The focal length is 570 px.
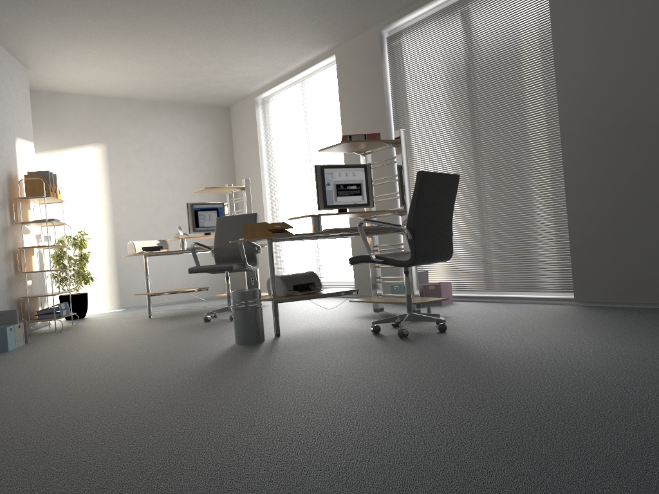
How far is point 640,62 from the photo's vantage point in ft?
13.2

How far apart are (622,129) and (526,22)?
131 centimetres

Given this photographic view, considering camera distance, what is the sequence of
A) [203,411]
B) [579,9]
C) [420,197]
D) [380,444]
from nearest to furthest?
[380,444]
[203,411]
[420,197]
[579,9]

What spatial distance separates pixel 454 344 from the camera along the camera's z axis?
3.29 metres

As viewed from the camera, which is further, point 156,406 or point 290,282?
point 290,282

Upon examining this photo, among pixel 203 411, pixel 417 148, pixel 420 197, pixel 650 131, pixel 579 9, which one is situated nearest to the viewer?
pixel 203 411

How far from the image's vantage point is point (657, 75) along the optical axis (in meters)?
3.95

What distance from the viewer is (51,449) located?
197cm

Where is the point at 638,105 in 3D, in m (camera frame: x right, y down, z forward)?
(2.20, -1.01, 4.06)

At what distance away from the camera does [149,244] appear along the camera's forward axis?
662 cm

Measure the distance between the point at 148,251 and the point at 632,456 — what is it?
5783mm

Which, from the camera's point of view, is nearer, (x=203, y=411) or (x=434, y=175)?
(x=203, y=411)

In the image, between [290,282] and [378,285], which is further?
[378,285]

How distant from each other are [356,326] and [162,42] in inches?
154

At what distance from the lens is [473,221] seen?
5399mm

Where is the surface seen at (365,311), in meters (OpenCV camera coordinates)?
(0.34, 0.60, 5.35)

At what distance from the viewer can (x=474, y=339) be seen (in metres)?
3.38

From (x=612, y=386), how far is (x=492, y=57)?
3719 mm

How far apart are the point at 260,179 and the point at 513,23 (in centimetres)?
451

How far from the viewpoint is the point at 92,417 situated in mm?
2336

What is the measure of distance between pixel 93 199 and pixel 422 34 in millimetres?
4865

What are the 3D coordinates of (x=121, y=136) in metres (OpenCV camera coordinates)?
(-2.93, -1.57, 8.06)

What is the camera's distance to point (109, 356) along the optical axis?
393cm
